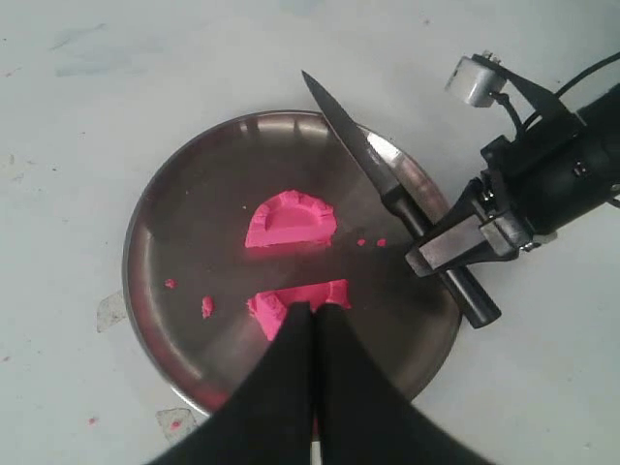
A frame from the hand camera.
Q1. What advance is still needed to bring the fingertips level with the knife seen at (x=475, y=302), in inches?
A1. 7.2 in

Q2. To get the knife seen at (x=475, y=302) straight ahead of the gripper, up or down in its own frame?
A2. down

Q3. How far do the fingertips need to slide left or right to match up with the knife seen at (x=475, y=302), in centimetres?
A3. 11.1 cm to the right

